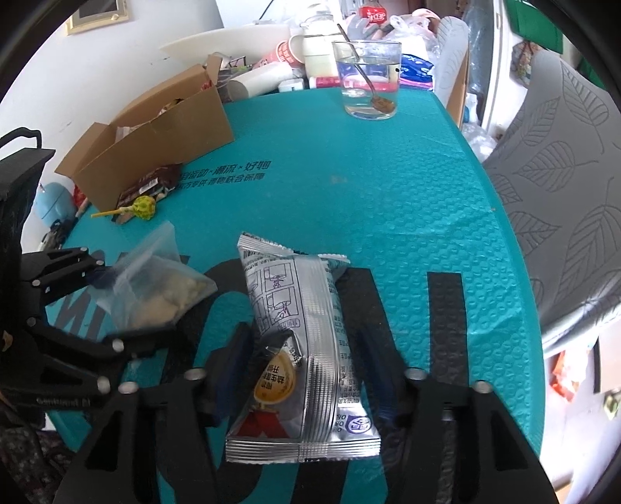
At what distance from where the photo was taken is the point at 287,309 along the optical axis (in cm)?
10.4

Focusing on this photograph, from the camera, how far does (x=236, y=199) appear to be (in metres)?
0.207

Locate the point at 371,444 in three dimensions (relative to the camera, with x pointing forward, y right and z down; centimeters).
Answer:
(7.2, 2.6, 7.1)

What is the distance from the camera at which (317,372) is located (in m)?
0.090

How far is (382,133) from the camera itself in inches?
9.32

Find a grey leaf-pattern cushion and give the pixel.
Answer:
(562, 193)

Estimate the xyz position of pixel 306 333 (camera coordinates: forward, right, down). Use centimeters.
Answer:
(9.9, 0.0, 2.9)

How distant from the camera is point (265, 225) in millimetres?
183

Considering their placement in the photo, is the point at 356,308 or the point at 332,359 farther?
the point at 356,308

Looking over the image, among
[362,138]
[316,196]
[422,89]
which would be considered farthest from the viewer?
[422,89]

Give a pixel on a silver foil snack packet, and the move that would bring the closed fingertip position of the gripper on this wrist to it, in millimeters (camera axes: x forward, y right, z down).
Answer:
[302, 349], offset (-34, -2, -1)

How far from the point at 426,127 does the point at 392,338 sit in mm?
264

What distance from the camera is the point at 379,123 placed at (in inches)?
9.89

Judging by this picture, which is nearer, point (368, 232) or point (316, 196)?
point (368, 232)

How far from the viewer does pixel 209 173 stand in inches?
9.71

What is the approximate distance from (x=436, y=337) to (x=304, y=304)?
0.079 metres

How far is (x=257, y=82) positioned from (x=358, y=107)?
261mm

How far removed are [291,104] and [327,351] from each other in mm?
375

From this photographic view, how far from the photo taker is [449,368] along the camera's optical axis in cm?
10.4
